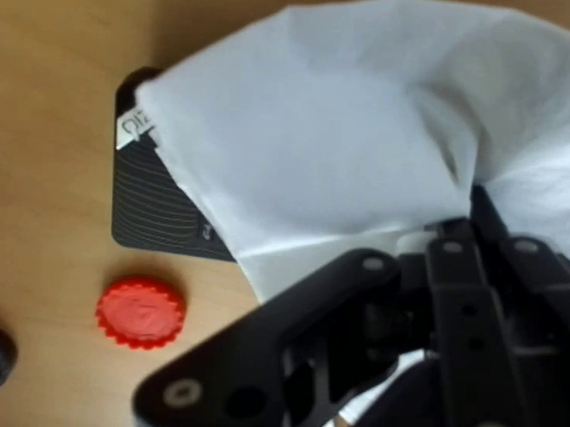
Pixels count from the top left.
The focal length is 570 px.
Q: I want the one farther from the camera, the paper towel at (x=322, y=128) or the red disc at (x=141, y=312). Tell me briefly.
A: the red disc
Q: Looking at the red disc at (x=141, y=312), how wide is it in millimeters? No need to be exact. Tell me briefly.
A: roughly 32 mm
